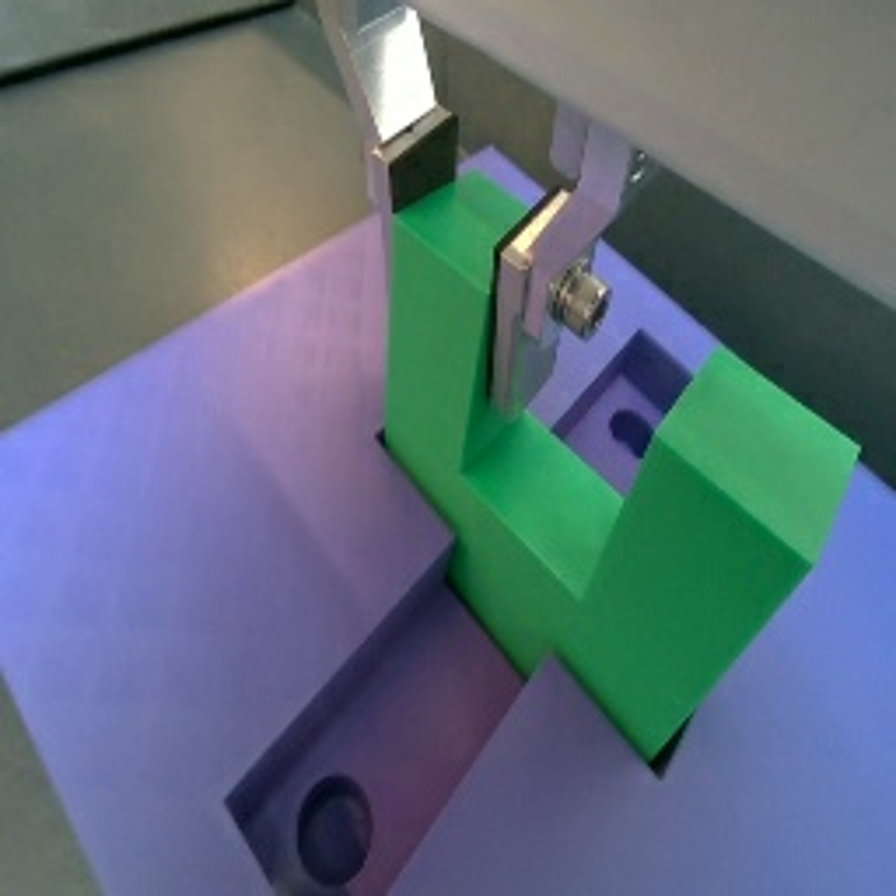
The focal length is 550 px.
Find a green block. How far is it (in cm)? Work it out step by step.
Position in the image: (649, 600)
Edges: (389, 343), (768, 614)
Size in pixels = sqrt((768 - 389)^2 + (614 - 343)^2) = 466 px
Actual size ≈ 9.8 cm
Depth = focal length * actual size / size in pixels = 550 * 9.8 / 466 = 11.6 cm
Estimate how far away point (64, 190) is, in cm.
27.2
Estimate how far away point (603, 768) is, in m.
0.133
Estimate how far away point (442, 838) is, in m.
0.119
